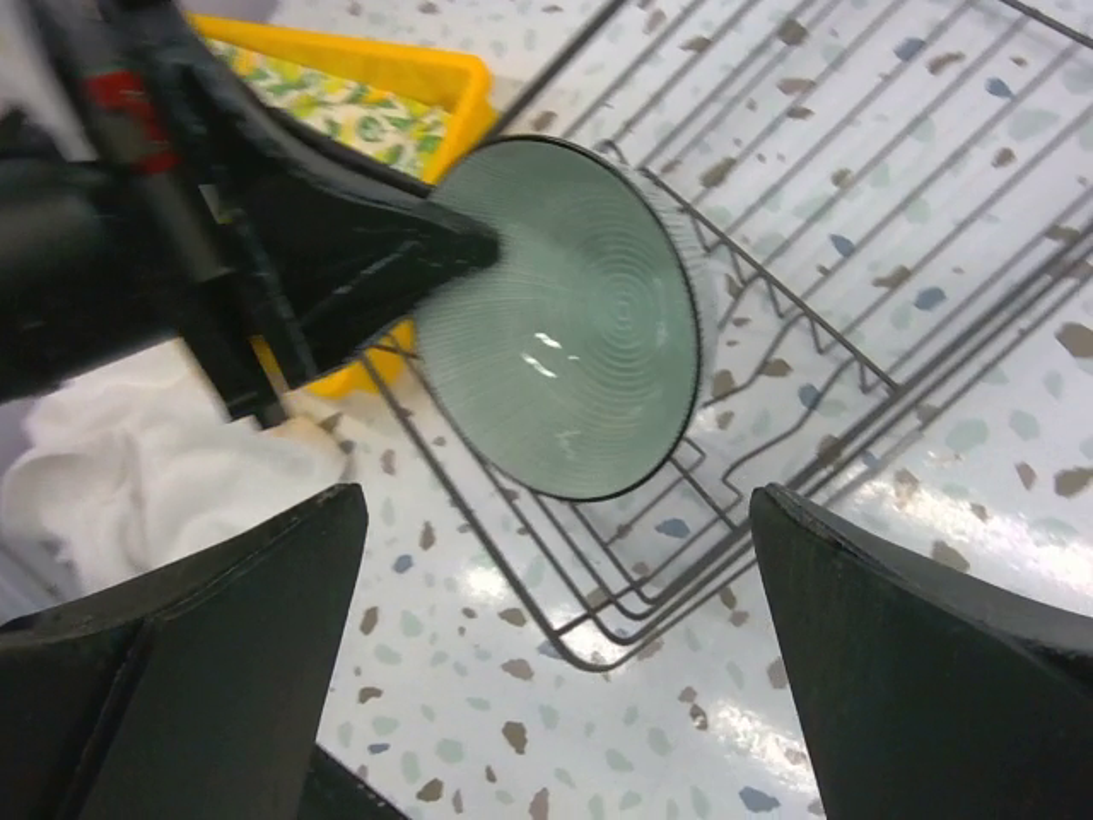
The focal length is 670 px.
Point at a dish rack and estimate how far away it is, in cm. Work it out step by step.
Position in the image: (871, 166)
Edges: (562, 50), (904, 447)
Span in pixels = sqrt((904 - 562)^2 + (447 - 50)^2) = 524 px
Real span ≈ 27.6 cm
Distance = focal length * real span / span in pixels = 670 * 27.6 / 524 = 35.3 cm
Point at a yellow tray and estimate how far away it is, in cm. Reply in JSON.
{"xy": [450, 81], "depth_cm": 46.3}
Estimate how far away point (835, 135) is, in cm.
39.9
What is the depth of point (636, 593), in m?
0.389
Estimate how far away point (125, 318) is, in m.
0.156
